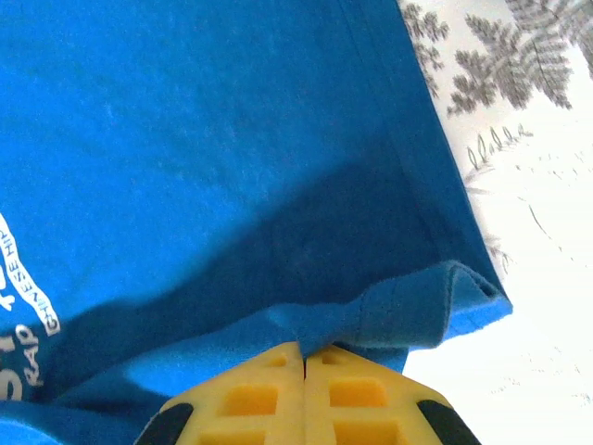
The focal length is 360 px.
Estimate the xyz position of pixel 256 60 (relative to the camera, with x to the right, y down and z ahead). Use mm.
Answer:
(-17, -65, 145)

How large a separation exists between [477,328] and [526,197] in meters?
0.056

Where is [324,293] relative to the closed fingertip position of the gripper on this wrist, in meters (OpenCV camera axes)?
(0.010, -0.005, 0.064)

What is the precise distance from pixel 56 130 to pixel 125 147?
0.039 m

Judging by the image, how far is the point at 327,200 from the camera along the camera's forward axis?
15.2cm

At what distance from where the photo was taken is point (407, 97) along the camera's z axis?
136 mm

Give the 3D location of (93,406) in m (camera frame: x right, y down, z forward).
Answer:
(-0.111, 0.099, 0.193)

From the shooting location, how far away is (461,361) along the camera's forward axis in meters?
0.154

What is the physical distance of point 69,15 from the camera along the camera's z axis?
0.160 m

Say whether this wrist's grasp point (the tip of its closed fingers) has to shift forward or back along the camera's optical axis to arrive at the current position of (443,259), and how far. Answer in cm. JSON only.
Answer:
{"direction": "forward", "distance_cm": 5.0}

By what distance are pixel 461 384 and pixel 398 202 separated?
0.085m

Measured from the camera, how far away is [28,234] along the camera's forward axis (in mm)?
192

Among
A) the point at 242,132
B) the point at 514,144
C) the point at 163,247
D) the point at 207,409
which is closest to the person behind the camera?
the point at 207,409

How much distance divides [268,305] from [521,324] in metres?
0.106

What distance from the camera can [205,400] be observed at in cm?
6.4

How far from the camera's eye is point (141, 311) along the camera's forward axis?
18.6cm

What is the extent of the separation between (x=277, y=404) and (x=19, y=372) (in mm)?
230

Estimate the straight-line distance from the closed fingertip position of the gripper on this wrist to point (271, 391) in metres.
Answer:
0.024

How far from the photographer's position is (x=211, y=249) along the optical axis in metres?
0.168

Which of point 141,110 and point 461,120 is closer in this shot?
point 461,120

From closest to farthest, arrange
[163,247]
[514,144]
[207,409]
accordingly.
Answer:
[207,409] < [514,144] < [163,247]

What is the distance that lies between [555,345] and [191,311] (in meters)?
0.160

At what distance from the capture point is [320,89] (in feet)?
0.465

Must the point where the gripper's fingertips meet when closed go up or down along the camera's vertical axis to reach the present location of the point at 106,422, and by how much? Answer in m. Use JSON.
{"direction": "down", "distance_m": 0.069}

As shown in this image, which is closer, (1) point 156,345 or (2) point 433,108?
(2) point 433,108

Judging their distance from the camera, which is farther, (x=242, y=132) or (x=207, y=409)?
(x=242, y=132)

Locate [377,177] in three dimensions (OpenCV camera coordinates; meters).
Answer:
(0.031, -0.018, 0.145)
